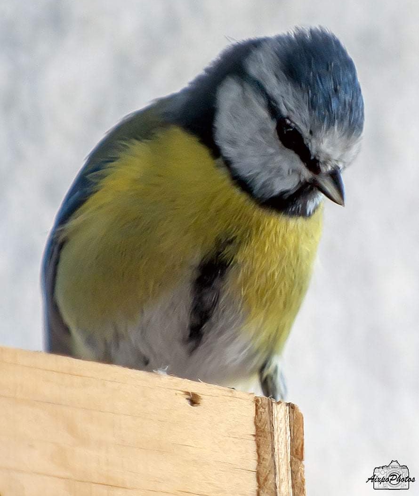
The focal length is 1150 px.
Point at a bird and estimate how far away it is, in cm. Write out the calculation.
Pixel: (208, 217)
Edges: (104, 360), (333, 36)
Size in the image = √((333 − 104)² + (360 − 36)²) = 397 px
Real size ≈ 7.1 cm
Depth = focal length × real size ÷ size in the image = 1150 × 7.1 ÷ 397 = 20.6 cm
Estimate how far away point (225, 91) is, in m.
0.214
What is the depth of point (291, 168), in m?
0.199
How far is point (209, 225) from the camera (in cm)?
20.0
